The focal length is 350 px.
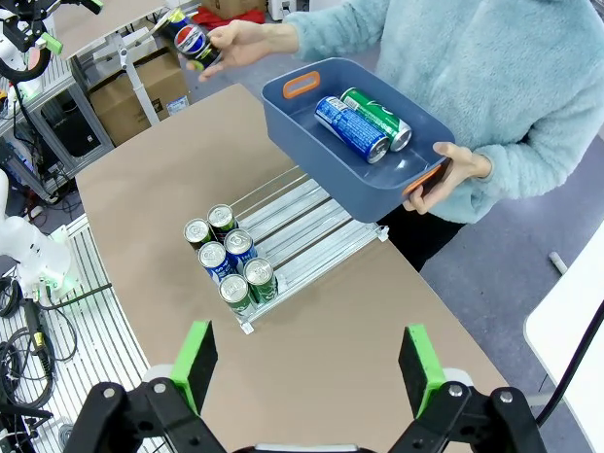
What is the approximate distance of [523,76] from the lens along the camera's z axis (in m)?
0.439

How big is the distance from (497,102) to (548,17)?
18.0 centimetres

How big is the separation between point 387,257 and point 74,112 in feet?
7.293

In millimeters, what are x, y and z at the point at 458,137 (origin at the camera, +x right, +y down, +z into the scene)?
(290, -166, 591)

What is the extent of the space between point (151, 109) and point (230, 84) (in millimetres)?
644

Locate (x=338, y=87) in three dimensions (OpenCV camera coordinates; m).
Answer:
(0.071, -0.268, 0.638)

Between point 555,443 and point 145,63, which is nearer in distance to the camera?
point 555,443

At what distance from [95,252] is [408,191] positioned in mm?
892

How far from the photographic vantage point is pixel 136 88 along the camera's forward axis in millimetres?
1705

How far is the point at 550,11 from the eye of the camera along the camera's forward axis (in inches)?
13.85

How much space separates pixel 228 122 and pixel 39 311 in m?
0.804

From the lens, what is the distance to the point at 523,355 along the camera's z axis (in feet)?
4.887

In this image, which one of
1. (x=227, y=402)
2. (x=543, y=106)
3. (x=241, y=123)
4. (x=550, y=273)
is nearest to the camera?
(x=543, y=106)

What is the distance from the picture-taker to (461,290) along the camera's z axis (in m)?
1.665

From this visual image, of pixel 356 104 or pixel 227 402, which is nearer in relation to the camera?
pixel 356 104

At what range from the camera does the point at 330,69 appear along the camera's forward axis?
1.985 feet

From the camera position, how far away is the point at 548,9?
0.352m

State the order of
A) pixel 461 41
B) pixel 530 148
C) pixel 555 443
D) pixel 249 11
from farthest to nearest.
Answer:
pixel 249 11 > pixel 555 443 > pixel 530 148 > pixel 461 41

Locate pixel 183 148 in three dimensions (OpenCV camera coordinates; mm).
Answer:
(-331, -220, 924)

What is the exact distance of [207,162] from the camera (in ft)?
2.947

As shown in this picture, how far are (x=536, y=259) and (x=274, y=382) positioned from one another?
1.788 metres

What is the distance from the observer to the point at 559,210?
73.13 inches

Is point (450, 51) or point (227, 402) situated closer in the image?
point (450, 51)
